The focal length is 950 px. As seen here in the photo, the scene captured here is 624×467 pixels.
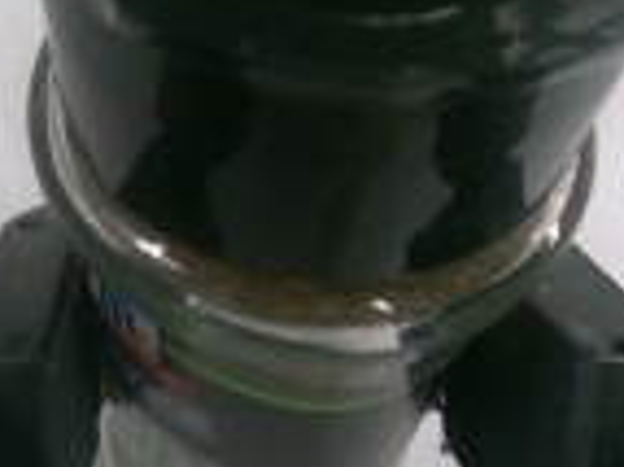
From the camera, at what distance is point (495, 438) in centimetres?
8.6

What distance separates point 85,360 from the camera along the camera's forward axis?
8.0 cm

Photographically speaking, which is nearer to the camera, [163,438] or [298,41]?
[298,41]

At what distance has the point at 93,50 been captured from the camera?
0.143 ft

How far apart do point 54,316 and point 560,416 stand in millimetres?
39

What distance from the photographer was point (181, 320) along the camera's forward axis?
57 mm

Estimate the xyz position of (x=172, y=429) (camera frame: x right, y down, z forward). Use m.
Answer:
(-0.011, 0.016, 0.074)

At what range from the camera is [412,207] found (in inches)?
1.90

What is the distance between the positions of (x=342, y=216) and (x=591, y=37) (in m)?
0.01

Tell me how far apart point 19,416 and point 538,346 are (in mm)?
40

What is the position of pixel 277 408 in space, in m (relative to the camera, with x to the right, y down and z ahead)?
(-0.003, 0.012, 0.064)

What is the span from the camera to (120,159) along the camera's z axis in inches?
1.98

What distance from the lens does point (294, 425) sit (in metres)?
0.07

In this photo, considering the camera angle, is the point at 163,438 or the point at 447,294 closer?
the point at 447,294

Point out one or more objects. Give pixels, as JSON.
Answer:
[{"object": "small glass spice jar", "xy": [259, 421]}]

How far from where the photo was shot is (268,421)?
6.6 cm
